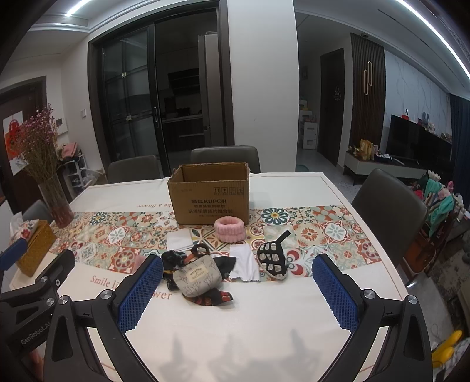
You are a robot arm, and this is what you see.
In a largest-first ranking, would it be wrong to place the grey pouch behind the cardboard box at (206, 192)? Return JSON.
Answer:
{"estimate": "no"}
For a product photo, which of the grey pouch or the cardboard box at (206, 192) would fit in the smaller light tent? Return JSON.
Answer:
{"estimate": "the grey pouch"}
